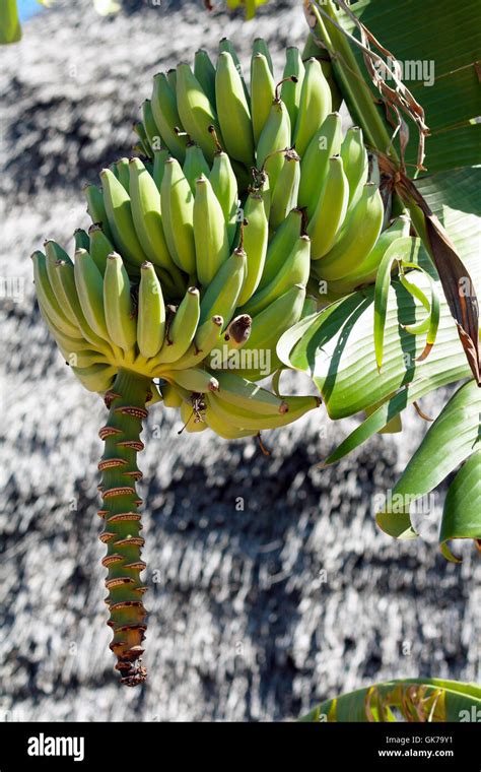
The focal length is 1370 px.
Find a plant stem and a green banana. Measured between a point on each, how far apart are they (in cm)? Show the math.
Plant stem: pixel (123, 522), depth ≈ 138.9 cm
Green banana: pixel (178, 216), depth ≈ 147.7 cm
Gap in the image plane ≈ 32.5 cm
Depth gap = 147.7 - 138.9 = 8.8 cm
Distance = √(gap in the image plane² + depth gap²) = √(32.5² + 8.8²) = 33.7 cm
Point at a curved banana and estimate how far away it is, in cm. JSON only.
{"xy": [149, 217], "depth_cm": 148.7}
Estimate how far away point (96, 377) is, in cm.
153.0
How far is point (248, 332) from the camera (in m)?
1.420
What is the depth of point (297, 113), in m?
1.588
